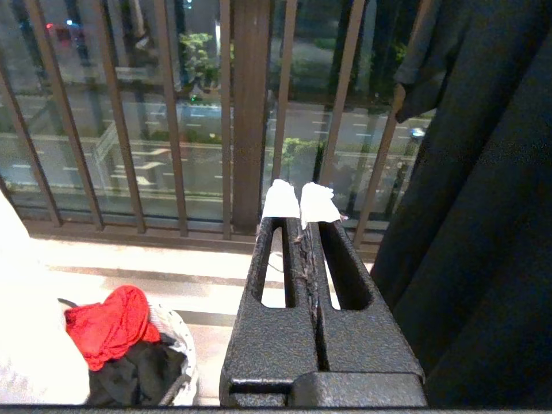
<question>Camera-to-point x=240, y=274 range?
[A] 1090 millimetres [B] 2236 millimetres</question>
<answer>A</answer>
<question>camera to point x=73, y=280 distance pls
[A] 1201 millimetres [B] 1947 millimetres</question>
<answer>A</answer>
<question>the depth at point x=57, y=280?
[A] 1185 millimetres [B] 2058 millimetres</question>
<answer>A</answer>
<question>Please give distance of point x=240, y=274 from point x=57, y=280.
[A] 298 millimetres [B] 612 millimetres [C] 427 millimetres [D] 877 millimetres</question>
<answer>B</answer>
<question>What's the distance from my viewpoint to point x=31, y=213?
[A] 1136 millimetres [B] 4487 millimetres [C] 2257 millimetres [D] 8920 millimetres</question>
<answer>A</answer>
